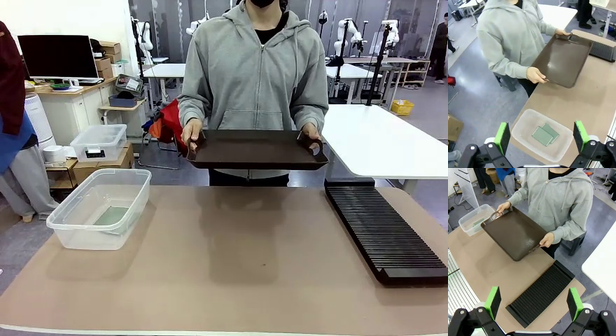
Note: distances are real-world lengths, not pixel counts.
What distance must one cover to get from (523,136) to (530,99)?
266mm

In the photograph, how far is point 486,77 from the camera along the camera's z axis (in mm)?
2287

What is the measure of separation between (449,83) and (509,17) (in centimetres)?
212.1

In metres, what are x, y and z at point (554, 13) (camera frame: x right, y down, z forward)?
(0.272, -0.881, 1.395)

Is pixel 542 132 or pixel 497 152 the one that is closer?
pixel 497 152

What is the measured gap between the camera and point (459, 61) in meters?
2.810

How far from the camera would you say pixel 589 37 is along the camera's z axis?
1067mm

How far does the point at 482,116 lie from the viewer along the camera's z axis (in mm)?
1898

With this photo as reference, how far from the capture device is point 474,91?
2.194 meters

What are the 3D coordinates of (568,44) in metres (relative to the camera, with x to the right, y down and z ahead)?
(0.244, -0.267, 0.808)

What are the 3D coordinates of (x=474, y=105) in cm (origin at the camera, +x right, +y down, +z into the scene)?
(-100.8, 36.5, 204.1)

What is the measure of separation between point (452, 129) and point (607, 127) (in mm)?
2090

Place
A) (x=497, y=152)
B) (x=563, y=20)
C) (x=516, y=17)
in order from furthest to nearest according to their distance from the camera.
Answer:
(x=563, y=20), (x=516, y=17), (x=497, y=152)

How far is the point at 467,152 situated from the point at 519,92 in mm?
1886

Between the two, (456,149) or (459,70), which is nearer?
(456,149)

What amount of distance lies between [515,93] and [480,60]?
4.146ft

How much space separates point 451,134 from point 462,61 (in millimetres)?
1797

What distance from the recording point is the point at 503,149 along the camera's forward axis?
0.111 m

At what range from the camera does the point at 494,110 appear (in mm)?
1905

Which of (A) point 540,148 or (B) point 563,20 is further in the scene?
(B) point 563,20

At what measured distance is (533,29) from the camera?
0.758 metres

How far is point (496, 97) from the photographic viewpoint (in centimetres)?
201.2

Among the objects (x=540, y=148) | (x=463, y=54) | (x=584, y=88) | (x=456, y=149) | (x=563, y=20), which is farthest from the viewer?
(x=463, y=54)
